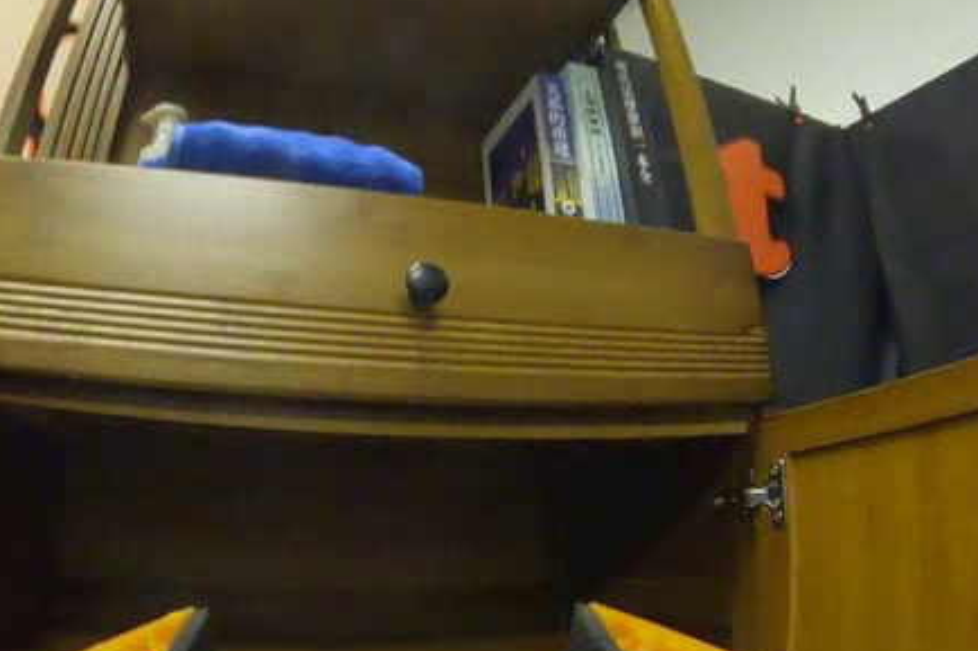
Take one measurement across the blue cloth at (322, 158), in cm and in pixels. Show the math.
Actual span ≈ 17.1 cm
Opposite edges: (172, 142), (420, 169)
Apparent span = √((420 − 172)² + (169 − 142)²) = 249 px
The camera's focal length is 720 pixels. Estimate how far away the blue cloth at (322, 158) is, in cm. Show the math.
Distance = focal length × actual span ÷ apparent span = 720 × 17.1 ÷ 249 = 49.4 cm
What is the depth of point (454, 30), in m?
0.788
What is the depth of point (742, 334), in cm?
47.1
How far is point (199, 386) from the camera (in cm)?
36.7
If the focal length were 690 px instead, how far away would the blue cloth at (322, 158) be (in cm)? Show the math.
Distance = focal length × actual span ÷ apparent span = 690 × 17.1 ÷ 249 = 47.4 cm
